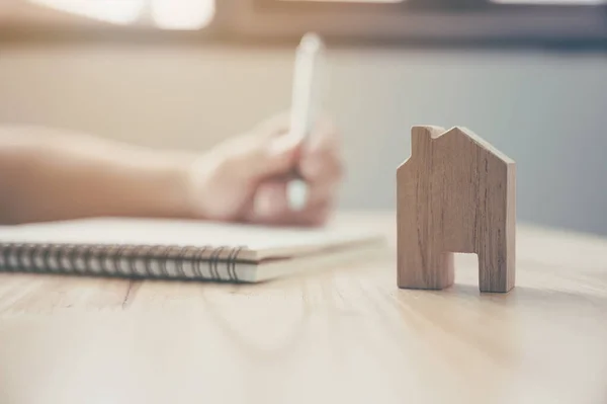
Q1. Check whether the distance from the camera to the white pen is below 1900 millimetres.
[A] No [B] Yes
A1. B

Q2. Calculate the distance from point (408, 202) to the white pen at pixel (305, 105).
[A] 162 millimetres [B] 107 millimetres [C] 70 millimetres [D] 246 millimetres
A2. D

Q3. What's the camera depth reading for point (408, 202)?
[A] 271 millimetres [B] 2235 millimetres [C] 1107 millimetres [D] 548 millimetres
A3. D

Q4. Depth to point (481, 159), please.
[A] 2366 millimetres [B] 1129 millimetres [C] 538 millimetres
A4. C

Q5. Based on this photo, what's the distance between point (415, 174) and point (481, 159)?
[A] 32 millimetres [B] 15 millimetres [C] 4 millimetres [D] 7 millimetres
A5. A

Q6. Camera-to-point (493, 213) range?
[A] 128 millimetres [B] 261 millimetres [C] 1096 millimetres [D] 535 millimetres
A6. D

